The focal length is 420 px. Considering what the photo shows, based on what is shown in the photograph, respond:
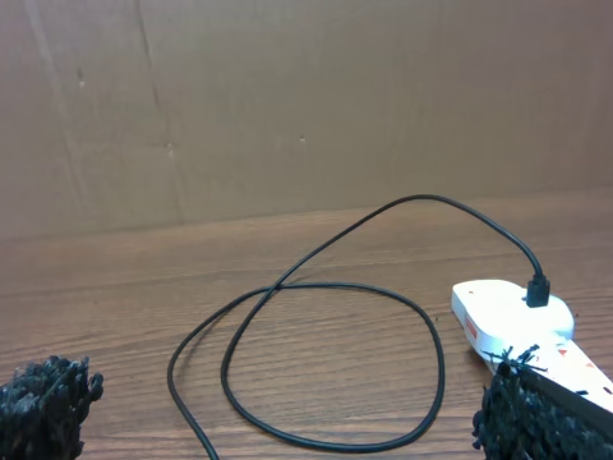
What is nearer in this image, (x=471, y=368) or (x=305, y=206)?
(x=471, y=368)

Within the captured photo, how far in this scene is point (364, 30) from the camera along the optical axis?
1.741ft

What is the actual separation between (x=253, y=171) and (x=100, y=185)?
0.234 m

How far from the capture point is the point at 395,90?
0.564 meters

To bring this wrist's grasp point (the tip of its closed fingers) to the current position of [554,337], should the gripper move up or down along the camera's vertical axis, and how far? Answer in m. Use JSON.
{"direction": "down", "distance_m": 0.041}

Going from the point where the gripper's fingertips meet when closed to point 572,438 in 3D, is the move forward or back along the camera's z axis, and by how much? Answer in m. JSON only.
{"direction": "back", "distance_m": 0.024}

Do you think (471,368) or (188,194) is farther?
(188,194)

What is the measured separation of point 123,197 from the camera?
2.035 ft

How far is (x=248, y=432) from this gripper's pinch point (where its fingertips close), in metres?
0.234

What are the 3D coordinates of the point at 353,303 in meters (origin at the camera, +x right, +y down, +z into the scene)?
(0.047, 0.074, 0.423)

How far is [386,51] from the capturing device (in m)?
0.543

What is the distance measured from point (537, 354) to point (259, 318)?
9.45 inches

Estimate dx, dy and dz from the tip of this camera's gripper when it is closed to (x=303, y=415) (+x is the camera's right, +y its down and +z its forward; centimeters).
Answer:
(0.1, 10.3, 21.2)

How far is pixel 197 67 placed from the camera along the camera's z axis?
1.790 feet

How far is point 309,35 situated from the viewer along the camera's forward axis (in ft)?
1.747

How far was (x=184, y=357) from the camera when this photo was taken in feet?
1.225

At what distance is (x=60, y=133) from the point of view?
577 mm

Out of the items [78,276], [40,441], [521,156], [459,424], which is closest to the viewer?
[40,441]

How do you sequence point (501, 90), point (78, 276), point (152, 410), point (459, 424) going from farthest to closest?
point (501, 90) → point (78, 276) → point (152, 410) → point (459, 424)

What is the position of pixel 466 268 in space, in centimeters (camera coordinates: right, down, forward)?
(17.5, 4.3, 46.1)

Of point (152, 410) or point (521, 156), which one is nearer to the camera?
point (152, 410)

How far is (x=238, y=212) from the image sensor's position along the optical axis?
2.088 ft

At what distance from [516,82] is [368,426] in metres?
0.493

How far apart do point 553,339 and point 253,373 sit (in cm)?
22.8

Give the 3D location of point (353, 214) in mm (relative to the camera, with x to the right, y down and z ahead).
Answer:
(68, -24, 616)

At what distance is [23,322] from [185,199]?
0.268 metres

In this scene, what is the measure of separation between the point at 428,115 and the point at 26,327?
22.00 inches
